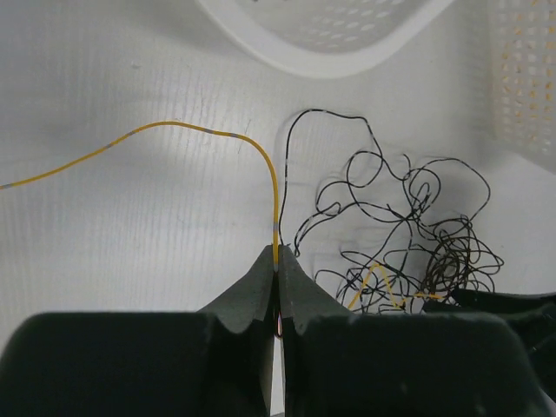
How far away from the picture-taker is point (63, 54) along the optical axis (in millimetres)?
175

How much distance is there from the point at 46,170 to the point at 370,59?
0.596 ft

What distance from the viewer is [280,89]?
9.19 inches

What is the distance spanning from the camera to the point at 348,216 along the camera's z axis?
0.298m

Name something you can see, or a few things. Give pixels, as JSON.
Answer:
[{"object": "yellow-orange cable", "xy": [171, 123]}]

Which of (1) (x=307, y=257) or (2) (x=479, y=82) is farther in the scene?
(2) (x=479, y=82)

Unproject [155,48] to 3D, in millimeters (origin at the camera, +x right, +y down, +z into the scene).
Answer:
(-71, -94, 193)

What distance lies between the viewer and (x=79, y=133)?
0.190 metres

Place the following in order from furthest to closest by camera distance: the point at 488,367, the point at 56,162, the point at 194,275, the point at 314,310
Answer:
the point at 194,275 > the point at 56,162 > the point at 314,310 > the point at 488,367

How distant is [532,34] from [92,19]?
319 millimetres

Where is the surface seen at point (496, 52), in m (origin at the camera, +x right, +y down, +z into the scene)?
(0.195, -0.145, 0.304)

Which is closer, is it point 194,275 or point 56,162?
point 56,162

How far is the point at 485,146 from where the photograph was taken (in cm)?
35.0

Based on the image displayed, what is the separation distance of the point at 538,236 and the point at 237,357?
554 mm

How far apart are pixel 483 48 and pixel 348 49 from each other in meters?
0.225

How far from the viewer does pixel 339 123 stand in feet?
0.864

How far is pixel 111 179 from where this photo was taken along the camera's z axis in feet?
0.672

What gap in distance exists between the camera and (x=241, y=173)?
241 millimetres
